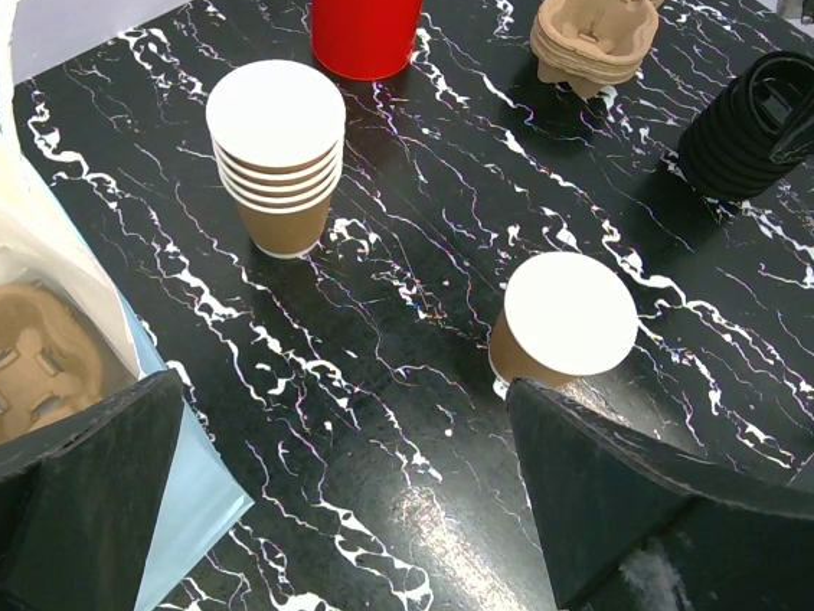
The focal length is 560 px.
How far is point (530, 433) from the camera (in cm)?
13.4
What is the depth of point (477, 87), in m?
0.565
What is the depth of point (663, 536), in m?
0.077
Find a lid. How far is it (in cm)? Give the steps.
Pixel: (274, 111)
Endpoints: (206, 113), (345, 113)
Apparent span = 345 - 206 = 139 px
Physical span ≈ 8.8 cm
Distance = focal length × physical span / apparent span = 560 × 8.8 / 139 = 35.5 cm
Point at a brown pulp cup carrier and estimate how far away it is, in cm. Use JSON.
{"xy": [2, 363], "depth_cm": 38.2}
